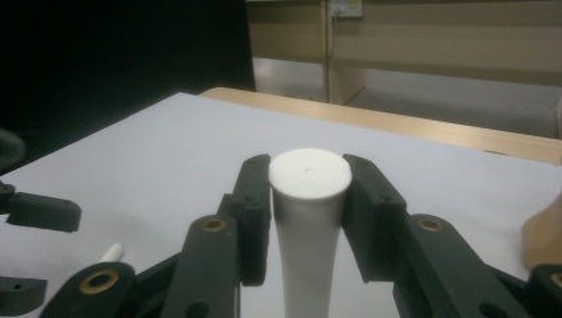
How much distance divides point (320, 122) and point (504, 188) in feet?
0.760

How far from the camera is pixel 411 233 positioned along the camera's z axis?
67 millimetres

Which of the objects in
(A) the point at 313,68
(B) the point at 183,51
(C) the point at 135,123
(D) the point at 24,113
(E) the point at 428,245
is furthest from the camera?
(A) the point at 313,68

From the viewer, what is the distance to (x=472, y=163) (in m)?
0.311

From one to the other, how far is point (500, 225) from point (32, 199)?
36.1cm

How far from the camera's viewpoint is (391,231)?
0.074 m

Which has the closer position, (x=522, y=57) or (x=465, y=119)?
(x=522, y=57)

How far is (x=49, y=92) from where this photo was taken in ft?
2.329

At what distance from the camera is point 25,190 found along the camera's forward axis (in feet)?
1.174

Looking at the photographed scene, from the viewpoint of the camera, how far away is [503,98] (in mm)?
1878

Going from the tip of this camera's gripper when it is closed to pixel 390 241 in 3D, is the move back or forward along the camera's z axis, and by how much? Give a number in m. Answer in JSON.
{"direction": "back", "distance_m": 0.038}

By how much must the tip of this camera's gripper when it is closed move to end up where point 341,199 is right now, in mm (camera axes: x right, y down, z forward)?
(10, 6, -24)

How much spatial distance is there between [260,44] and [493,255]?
1.929 m

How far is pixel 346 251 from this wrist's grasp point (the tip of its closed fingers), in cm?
14.9

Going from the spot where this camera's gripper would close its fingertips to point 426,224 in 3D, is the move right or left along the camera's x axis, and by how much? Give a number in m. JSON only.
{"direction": "right", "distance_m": 0.027}

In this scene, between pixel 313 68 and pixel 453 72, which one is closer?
pixel 453 72

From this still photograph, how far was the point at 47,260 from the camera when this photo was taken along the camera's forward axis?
260 mm

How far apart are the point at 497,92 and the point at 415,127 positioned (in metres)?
2.060

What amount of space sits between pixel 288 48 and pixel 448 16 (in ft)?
2.911

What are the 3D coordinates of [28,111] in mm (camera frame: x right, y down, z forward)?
(-601, -113, 681)

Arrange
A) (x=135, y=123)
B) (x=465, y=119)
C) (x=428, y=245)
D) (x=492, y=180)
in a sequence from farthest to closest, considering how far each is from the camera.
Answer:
(x=465, y=119)
(x=135, y=123)
(x=492, y=180)
(x=428, y=245)

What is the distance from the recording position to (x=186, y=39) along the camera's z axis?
109.2 cm

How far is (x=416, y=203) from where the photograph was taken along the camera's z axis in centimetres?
27.1

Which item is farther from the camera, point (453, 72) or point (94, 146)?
point (453, 72)

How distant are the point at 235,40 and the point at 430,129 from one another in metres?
1.091

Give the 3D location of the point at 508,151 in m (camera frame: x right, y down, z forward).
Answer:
(0.277, -0.009, 0.348)

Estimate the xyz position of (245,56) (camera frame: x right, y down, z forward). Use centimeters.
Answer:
(-16.6, -48.8, 136.6)
